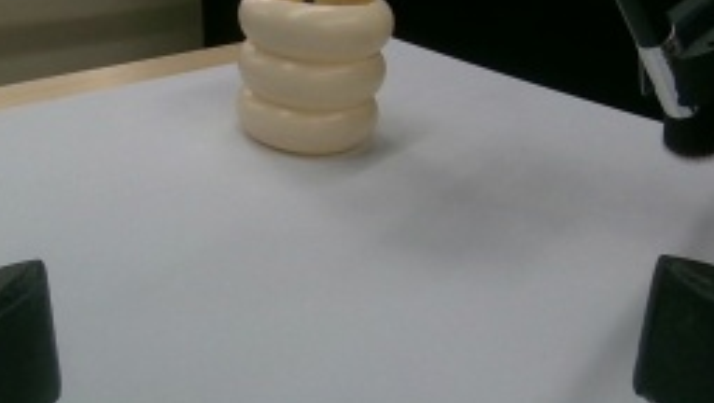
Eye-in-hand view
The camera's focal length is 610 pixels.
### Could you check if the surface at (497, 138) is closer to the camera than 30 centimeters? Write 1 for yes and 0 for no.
0

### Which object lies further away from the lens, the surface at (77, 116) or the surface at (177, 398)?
the surface at (77, 116)

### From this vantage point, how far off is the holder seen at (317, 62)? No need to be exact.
39 centimeters

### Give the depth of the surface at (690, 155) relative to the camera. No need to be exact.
28 centimeters

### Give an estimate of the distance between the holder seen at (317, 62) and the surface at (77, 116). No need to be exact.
19 centimeters

